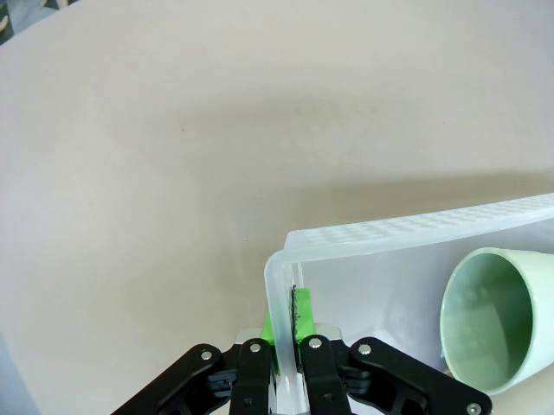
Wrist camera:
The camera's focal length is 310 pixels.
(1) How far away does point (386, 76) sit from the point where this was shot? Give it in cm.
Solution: 18.5 cm
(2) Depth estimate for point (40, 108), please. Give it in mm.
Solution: 213 mm
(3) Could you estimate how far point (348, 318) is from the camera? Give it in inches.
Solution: 8.0 in
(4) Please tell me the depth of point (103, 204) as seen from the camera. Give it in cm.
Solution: 22.1 cm
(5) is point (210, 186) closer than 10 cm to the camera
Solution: nope
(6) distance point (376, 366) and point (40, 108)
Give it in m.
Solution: 0.308 m
